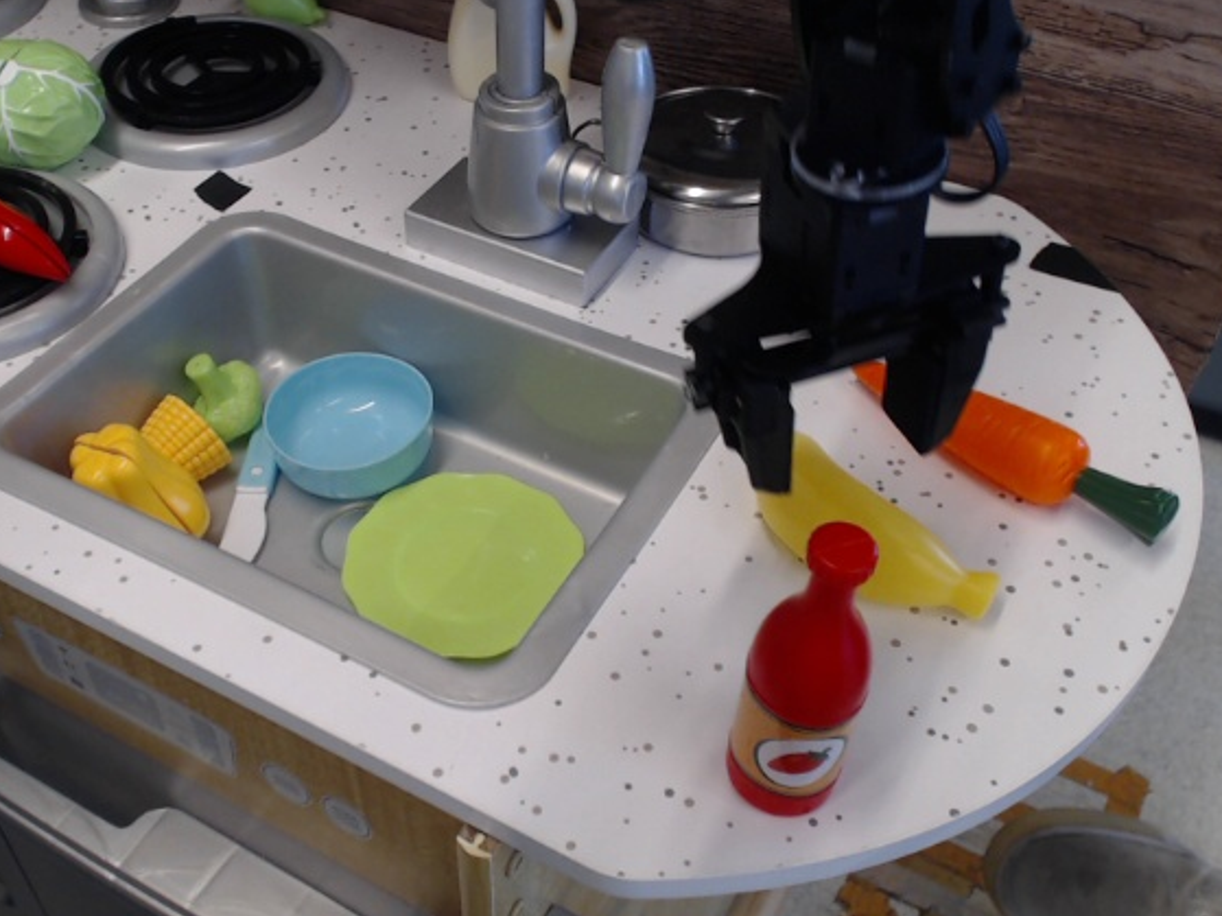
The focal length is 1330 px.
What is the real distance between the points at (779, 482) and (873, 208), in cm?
10.0
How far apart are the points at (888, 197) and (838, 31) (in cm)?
4.2
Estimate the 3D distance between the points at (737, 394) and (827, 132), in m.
0.079
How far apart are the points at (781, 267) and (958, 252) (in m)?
0.051
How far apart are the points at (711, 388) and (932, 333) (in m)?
0.071
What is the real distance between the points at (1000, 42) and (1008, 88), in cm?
2.1
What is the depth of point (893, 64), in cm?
31.2
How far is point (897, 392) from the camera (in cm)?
42.8
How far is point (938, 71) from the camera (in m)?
0.320
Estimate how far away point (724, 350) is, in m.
0.380
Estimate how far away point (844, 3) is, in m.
0.339
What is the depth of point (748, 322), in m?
0.369
